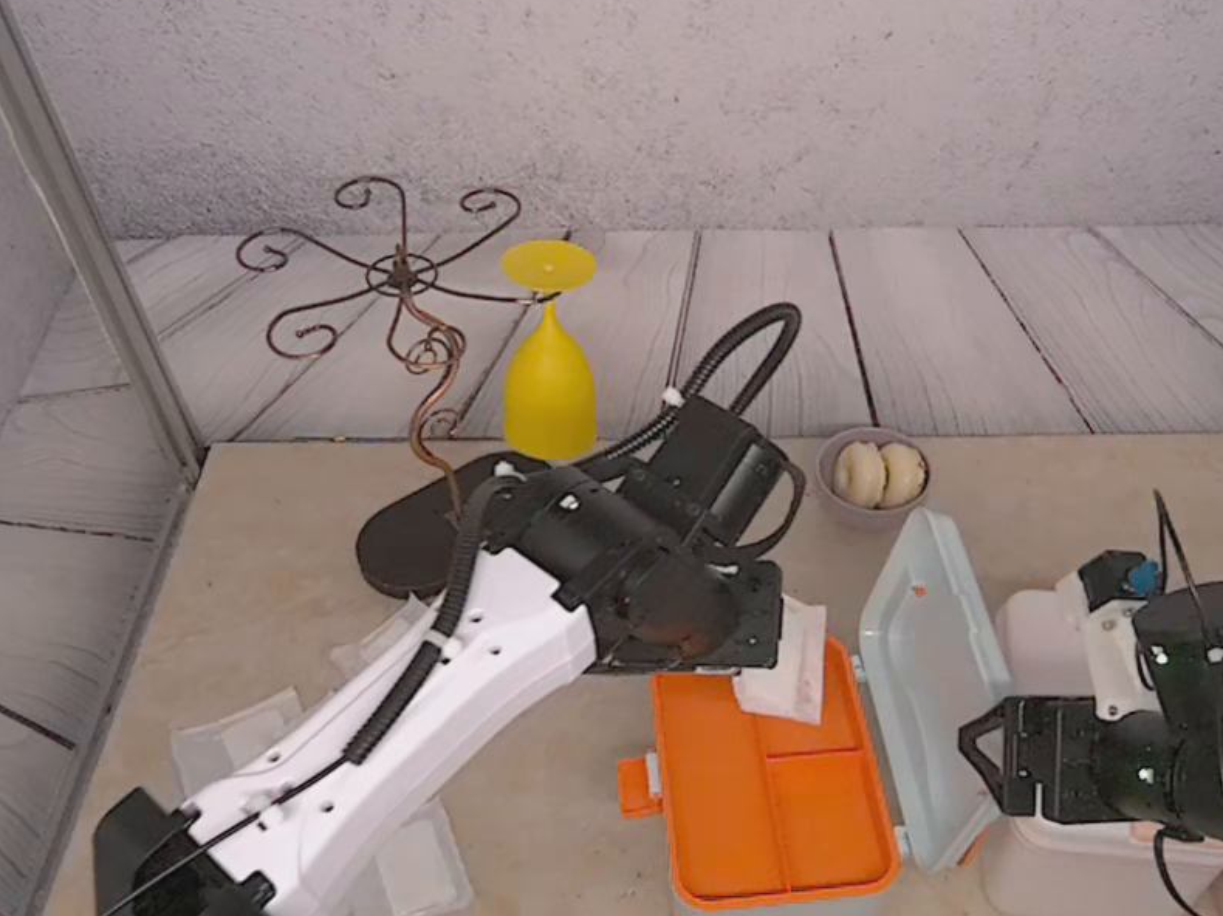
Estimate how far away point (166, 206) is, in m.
1.051
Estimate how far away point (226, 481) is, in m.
1.218
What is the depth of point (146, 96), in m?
0.976
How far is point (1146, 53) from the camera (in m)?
0.951
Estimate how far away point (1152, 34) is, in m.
0.941
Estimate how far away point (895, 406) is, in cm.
123.8
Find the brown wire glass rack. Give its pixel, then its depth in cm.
(421, 529), 115.0 cm
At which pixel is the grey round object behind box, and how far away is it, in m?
(869, 475), 1.126 m
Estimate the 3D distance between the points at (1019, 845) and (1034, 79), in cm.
61.7
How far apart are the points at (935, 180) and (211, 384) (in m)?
0.749
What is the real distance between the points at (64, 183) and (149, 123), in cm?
9.2
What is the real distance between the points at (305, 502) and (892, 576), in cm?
63.3
